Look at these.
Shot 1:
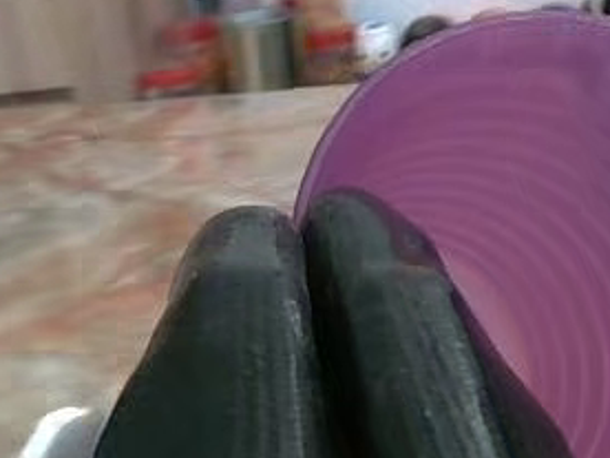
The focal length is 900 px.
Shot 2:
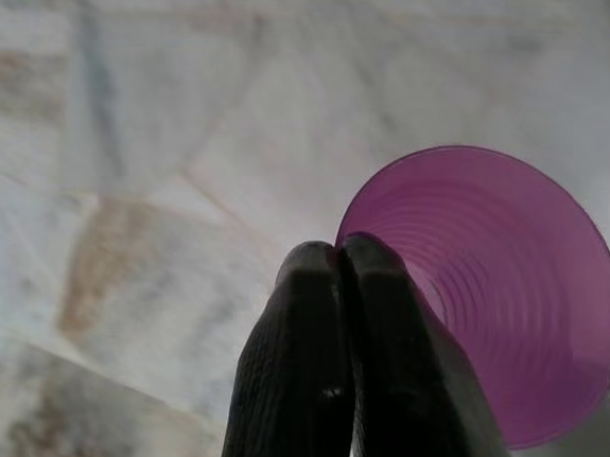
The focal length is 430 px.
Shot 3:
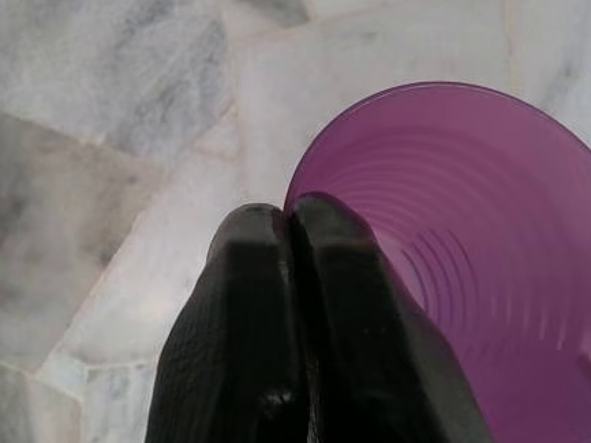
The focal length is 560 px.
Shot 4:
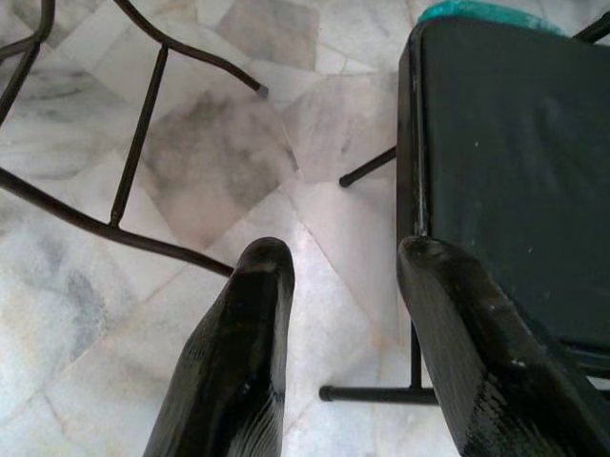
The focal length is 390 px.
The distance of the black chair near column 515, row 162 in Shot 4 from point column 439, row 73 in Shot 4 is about 12 centimeters.
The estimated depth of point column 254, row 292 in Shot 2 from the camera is 69 centimeters.
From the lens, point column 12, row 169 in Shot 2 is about 85 centimeters away.
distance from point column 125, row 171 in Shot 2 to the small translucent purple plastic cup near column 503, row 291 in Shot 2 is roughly 78 centimeters
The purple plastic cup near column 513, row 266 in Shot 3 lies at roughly 15 centimeters from the camera.
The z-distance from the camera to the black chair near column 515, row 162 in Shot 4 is 33 centimeters.
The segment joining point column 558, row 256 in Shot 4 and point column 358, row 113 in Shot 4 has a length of 67 centimeters.
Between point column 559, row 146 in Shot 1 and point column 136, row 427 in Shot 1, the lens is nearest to point column 136, row 427 in Shot 1.
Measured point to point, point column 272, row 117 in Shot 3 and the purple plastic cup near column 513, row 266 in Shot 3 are 55 centimeters apart.
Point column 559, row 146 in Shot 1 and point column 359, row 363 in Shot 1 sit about 9 centimeters from each other.
